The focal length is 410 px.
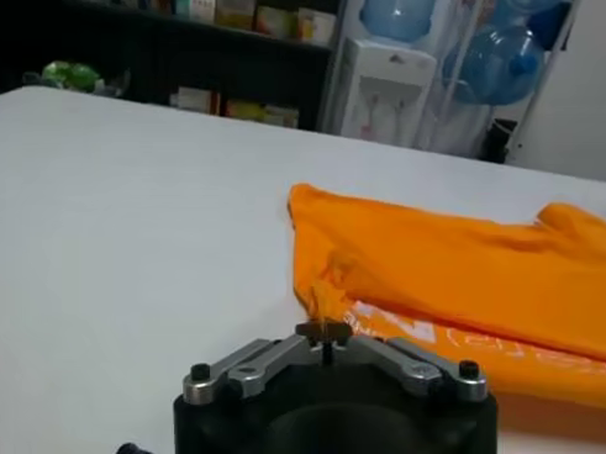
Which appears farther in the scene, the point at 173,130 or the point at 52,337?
the point at 173,130

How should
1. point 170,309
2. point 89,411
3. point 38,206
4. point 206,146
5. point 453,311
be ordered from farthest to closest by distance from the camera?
point 206,146
point 38,206
point 453,311
point 170,309
point 89,411

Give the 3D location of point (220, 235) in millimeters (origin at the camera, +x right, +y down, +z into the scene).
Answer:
(-76, 7, 372)

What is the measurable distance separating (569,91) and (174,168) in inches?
82.70

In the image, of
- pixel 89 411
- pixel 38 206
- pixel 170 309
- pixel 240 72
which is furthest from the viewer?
pixel 240 72

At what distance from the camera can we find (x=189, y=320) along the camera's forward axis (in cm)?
27.3

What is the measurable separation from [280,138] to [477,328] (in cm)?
42.9

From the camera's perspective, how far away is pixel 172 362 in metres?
0.242

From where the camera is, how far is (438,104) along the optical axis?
1.861 meters

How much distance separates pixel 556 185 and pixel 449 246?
388mm

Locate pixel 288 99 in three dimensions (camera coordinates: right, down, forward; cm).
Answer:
(-6.8, -58.0, 185.0)

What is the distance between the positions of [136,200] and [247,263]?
0.471 ft

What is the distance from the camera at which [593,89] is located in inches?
75.31

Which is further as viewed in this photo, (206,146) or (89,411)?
(206,146)

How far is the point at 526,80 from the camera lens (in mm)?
1416

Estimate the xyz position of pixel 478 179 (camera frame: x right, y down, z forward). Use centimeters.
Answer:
(27.3, -7.4, 63.2)

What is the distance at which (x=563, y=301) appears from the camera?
0.367 meters

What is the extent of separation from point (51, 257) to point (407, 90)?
1.441m

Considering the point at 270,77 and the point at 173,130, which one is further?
the point at 270,77

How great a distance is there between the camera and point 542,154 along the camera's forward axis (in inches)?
81.36

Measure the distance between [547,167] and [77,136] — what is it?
2238mm

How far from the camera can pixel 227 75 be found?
1791mm

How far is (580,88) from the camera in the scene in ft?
6.260
